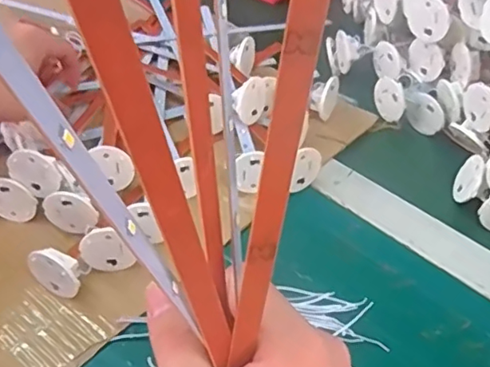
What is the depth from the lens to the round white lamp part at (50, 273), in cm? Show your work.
Edges: (28, 266), (79, 266)
Physical size parallel to the image plane ≈ 3.5 cm
Size in the image = 79 − 28 = 51 px
Focal length ≈ 570 px
Distance = focal length × physical size ÷ size in the image = 570 × 3.5 ÷ 51 = 39.1 cm
